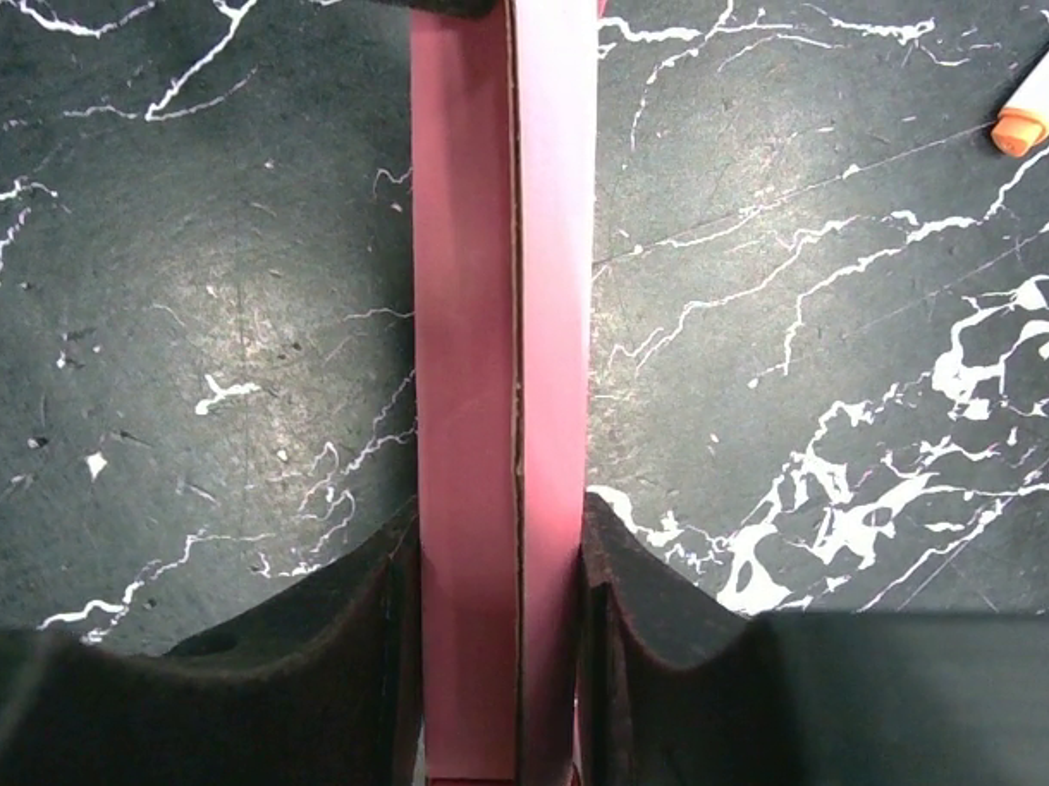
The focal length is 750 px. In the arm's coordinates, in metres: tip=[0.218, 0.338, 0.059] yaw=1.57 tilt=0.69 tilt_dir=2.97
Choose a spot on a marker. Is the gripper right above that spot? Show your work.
Marker: at (1039, 105)
Going straight down, the gripper lands at: (502, 506)
Gap right in the image ≈ 0.138 m
Gap up in the image ≈ 0.086 m
Image right, in the arm's axes = (cos(yaw), sin(yaw)) = (cos(1.57), sin(1.57)) = (0.001, 1.000)
Image up, in the arm's axes = (-sin(yaw), cos(yaw)) = (-1.000, 0.001)
Move = gap right * image right + gap up * image up = 0.138 * (0.001, 1.000) + 0.086 * (-1.000, 0.001) = (-0.086, 0.138) m
New position = tip + move = (0.218, 0.338) + (-0.086, 0.138) = (0.132, 0.476) m
Distance to move = sqrt((-0.086)^2 + 0.138^2) = 0.163 m
Lined up (within 0.02 m)? 0.163 >= 0.02, so no
